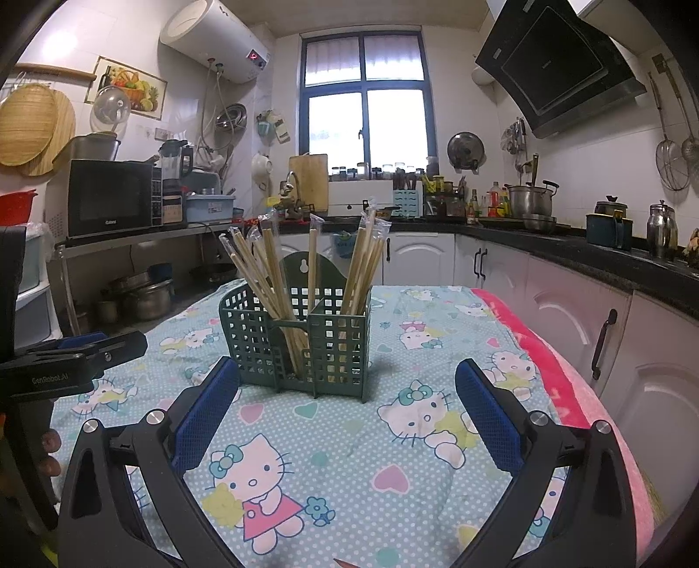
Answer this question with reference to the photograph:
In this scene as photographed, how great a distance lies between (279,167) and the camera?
200.5 centimetres

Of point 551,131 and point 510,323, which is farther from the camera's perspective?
point 551,131

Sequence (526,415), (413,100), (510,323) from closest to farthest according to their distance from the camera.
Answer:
(526,415), (510,323), (413,100)

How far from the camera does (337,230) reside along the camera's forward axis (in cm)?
149.9

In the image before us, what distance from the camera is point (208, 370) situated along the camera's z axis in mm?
348

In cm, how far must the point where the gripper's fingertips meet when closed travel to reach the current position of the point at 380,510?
13.7

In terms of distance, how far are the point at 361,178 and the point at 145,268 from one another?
1.64m

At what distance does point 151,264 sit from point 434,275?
161.9 cm

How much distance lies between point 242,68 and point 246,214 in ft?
3.79

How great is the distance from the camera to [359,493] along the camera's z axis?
0.17 metres

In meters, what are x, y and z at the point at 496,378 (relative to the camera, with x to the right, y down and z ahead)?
(0.200, 0.123, 0.305)

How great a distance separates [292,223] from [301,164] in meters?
0.73

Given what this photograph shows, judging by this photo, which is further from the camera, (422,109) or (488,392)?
(422,109)

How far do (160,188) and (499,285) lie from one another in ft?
4.54

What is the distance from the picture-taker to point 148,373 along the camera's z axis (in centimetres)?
31.7

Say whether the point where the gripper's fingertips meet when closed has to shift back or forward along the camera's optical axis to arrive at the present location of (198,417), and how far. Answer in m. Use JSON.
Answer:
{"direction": "back", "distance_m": 0.058}

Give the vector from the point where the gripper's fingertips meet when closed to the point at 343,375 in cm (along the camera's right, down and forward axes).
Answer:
(-0.5, 6.4, 16.7)

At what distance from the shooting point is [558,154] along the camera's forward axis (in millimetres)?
971

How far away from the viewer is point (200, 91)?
4.272 ft

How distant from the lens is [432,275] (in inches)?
58.08

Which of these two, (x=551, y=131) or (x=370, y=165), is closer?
(x=551, y=131)

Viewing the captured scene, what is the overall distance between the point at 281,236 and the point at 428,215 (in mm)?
1010

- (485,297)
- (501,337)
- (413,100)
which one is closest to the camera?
(501,337)

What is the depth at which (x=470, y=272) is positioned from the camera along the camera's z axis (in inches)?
46.01

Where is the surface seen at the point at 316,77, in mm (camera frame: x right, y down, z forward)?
(-281, -1940, 1918)

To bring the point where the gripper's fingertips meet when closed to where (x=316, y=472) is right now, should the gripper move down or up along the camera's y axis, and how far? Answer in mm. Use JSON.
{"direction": "down", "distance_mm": 125}

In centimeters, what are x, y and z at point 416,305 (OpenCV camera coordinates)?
(16.2, 4.2, 60.6)
